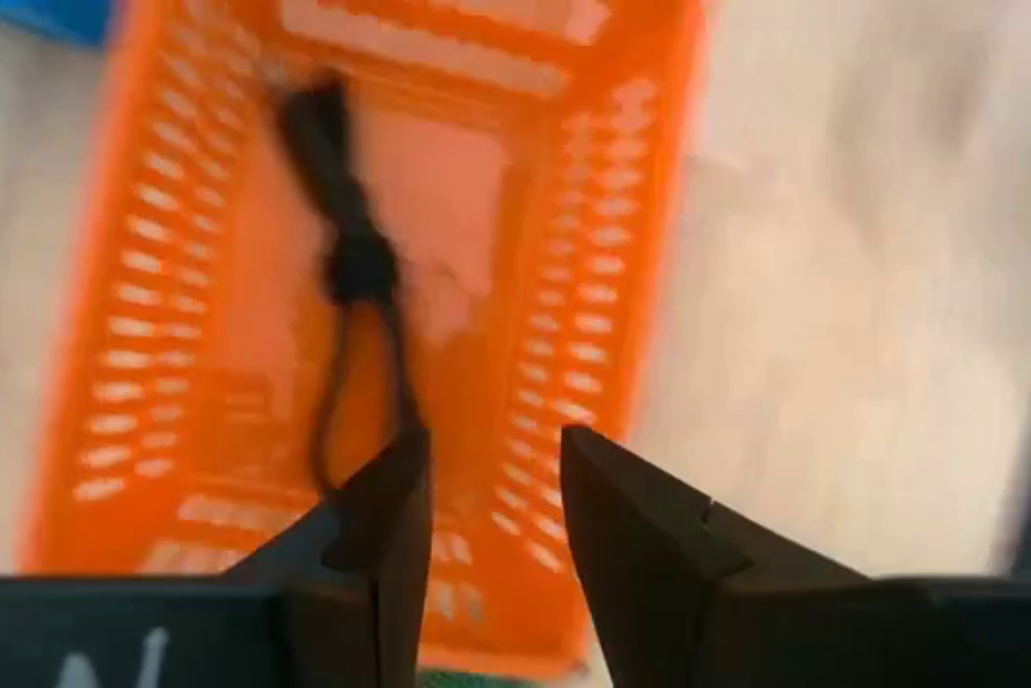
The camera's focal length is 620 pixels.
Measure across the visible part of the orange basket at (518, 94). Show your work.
Real size ≈ 12.2 cm
Edge pixels: (83, 245), (642, 347)
Apparent size = √((642 - 83)² + (347 - 245)²) = 568 px
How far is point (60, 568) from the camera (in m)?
0.125
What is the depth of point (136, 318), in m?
0.144
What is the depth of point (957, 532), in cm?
21.1
